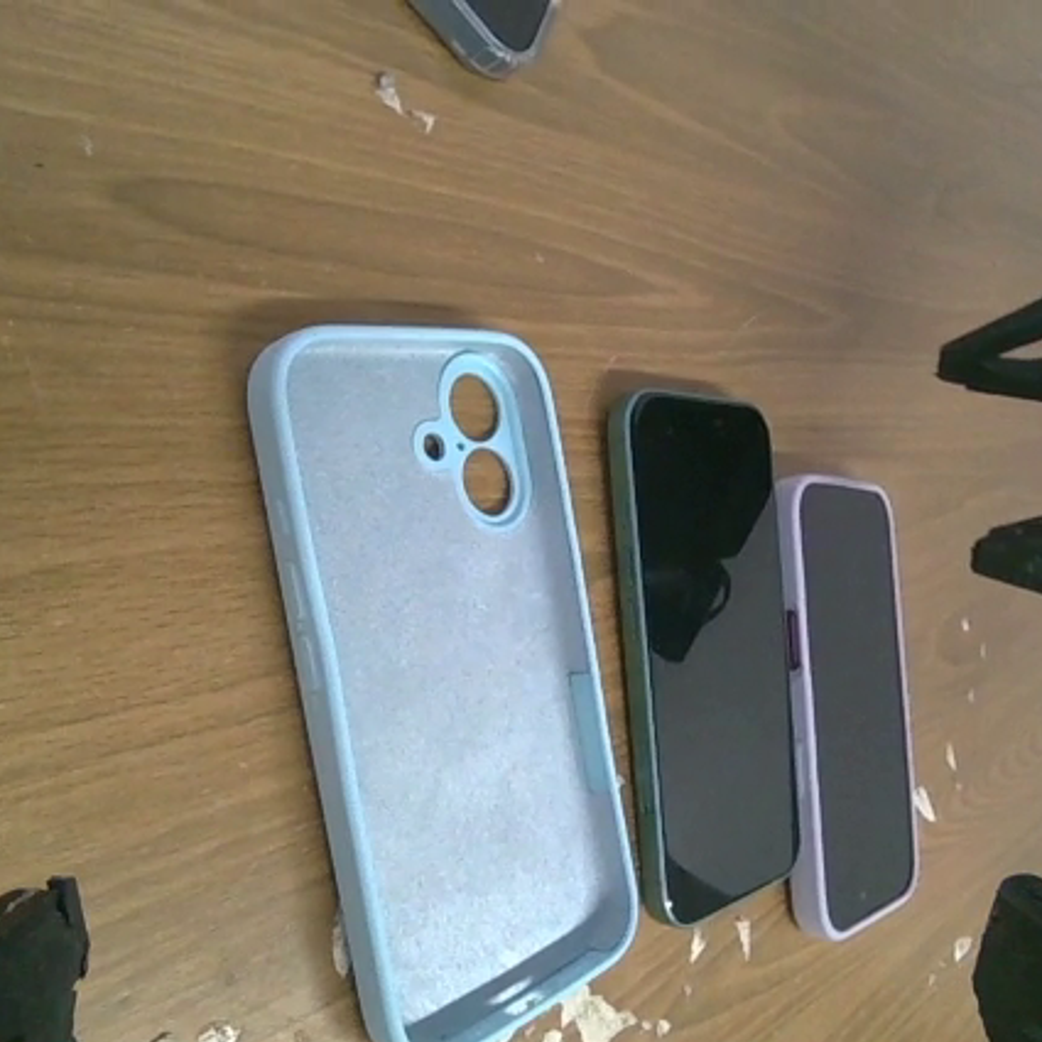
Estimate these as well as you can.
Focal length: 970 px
### Compute the real length of the case near (437, 614).
0.151 meters

### How far back from the lens is the white-rimmed phone near (856, 869)?
0.317 meters

